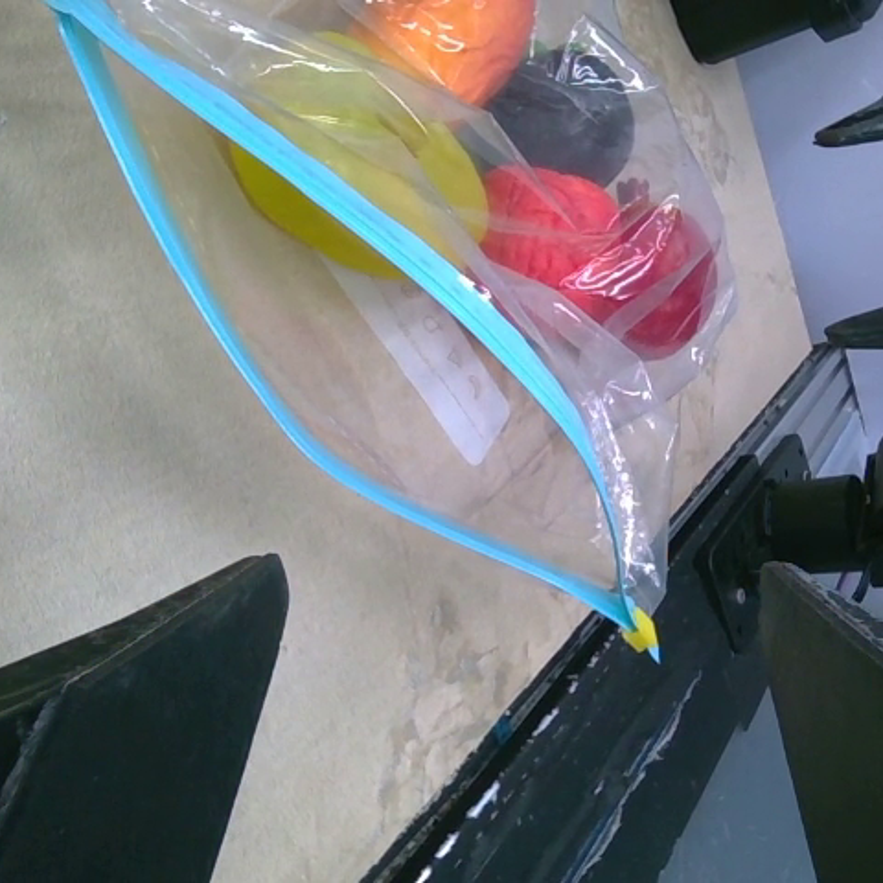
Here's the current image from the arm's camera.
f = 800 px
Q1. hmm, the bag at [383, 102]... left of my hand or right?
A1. left

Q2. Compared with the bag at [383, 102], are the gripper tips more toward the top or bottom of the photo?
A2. bottom

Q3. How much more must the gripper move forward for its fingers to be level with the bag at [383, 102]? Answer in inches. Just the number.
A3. 5.1

